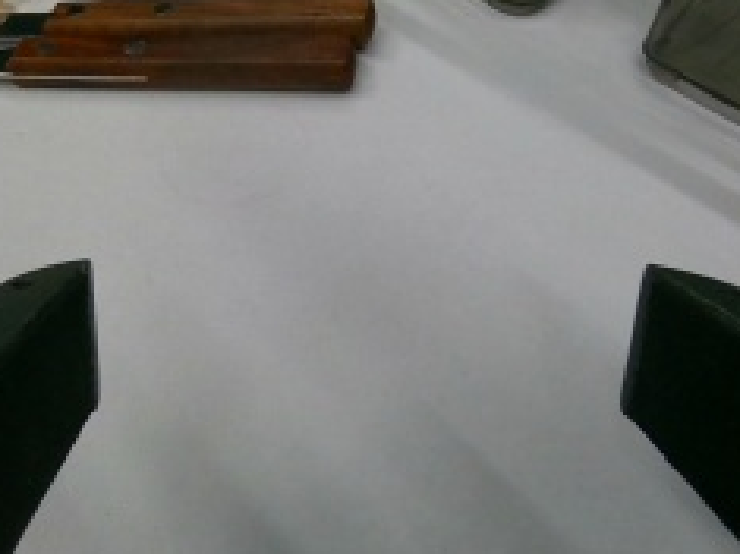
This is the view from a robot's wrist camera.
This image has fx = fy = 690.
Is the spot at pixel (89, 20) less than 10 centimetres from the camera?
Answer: no
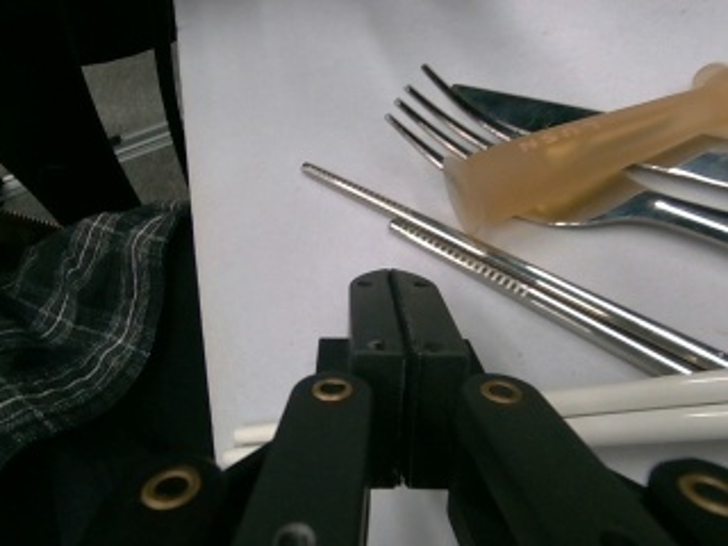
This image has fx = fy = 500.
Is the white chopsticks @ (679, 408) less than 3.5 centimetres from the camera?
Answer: no
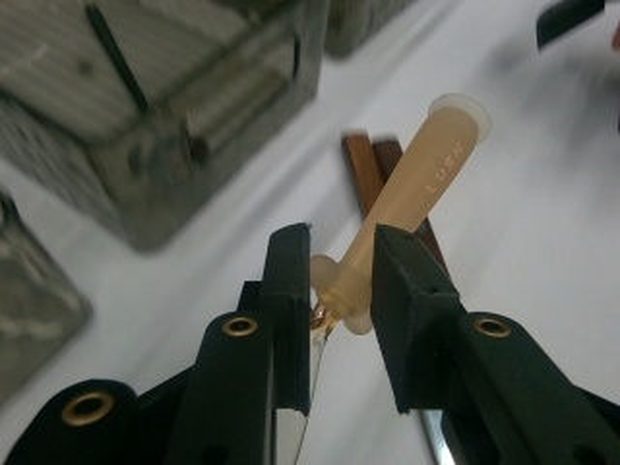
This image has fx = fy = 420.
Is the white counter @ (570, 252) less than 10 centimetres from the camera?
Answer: no
